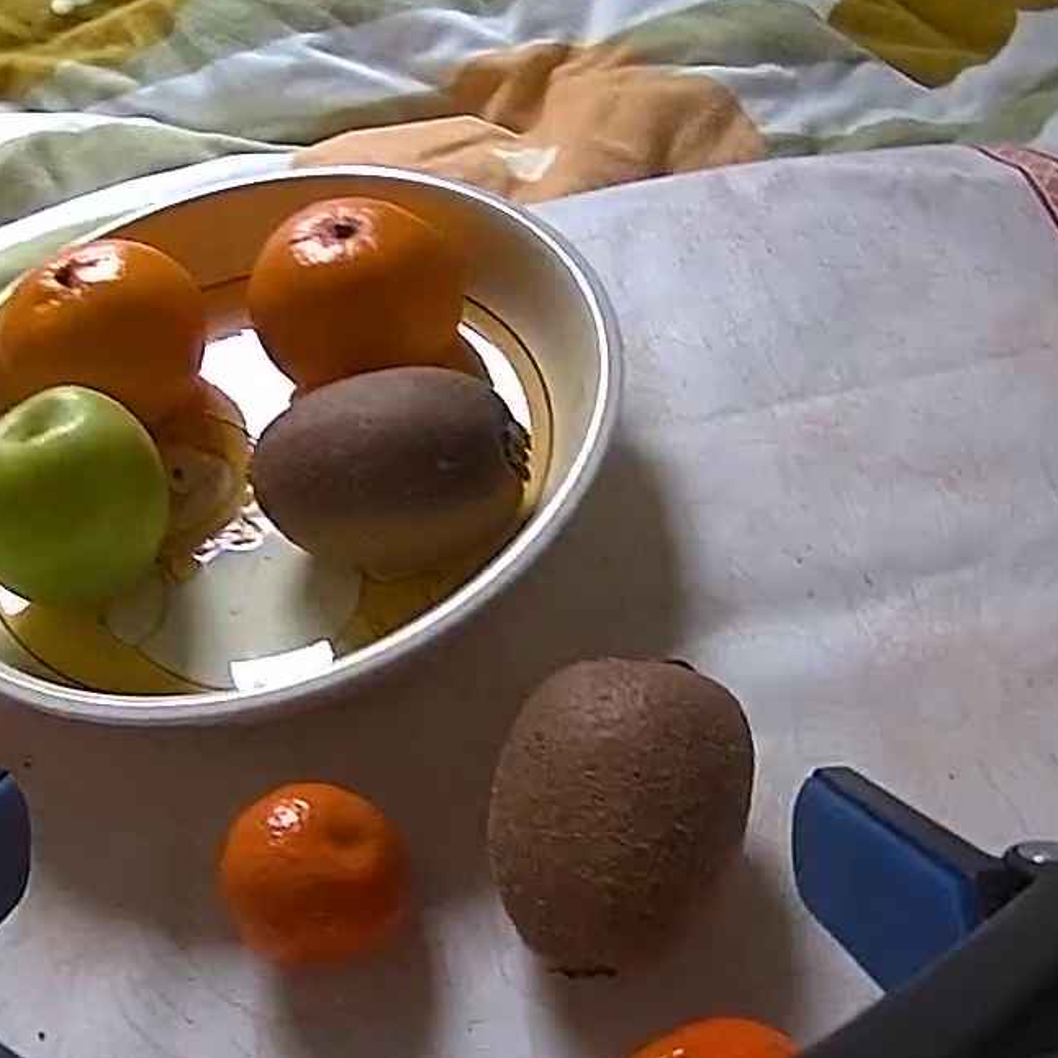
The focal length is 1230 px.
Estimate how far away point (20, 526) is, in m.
0.281
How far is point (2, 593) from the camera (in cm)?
31.8
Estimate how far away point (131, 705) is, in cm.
25.3
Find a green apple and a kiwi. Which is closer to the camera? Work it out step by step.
Green apple: pixel (61, 492), depth ≈ 28.1 cm
Kiwi: pixel (616, 816), depth ≈ 21.4 cm
Comparison: 21.4 < 28.1
Closer: kiwi
